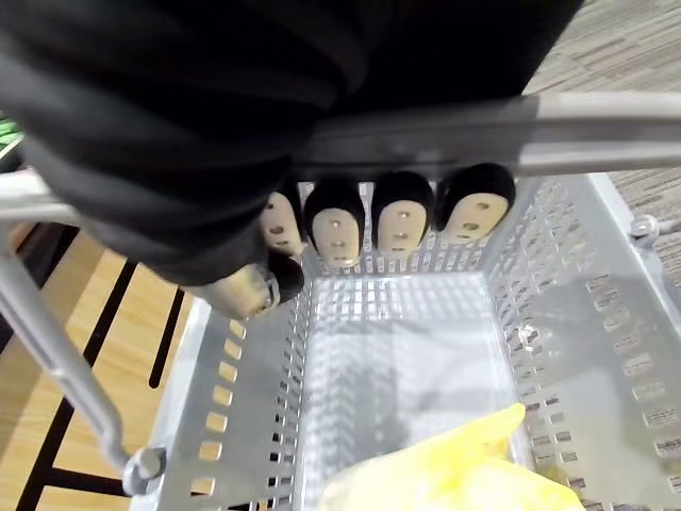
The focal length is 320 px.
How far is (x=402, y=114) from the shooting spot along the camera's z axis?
0.071 m

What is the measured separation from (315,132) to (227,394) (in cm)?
17.4

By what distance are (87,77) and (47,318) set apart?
0.087 m

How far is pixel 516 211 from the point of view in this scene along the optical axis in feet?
0.916

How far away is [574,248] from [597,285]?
31 millimetres

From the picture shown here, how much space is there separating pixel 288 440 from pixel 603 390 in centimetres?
23.5

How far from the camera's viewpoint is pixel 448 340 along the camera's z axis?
353 mm

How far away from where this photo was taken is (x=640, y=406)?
15.5 centimetres

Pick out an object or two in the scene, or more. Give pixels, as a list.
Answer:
- yellow vegetable (459, 484)

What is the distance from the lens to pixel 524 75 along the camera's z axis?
0.207ft

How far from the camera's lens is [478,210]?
81 millimetres

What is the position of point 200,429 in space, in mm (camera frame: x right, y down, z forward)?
(-67, 83, 165)

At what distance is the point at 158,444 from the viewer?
143mm

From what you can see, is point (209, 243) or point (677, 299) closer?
point (209, 243)

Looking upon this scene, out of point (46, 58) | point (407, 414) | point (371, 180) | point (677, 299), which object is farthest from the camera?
point (407, 414)

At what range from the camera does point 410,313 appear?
0.376 metres

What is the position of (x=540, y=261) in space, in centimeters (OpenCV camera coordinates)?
(16.3, -0.5, 25.2)

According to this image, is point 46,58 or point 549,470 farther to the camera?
point 549,470
